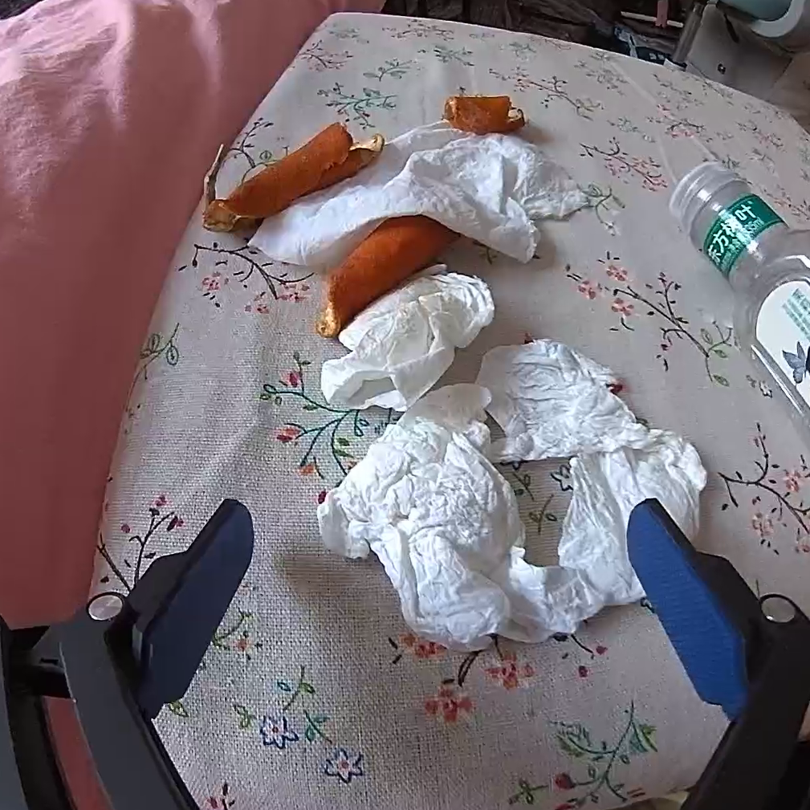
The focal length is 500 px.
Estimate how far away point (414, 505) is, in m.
0.12
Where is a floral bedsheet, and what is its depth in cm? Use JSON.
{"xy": [316, 715], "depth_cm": 9.7}
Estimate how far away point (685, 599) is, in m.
0.08
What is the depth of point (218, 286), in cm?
16.5
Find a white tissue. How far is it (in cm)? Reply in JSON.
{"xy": [400, 342], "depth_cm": 14.5}
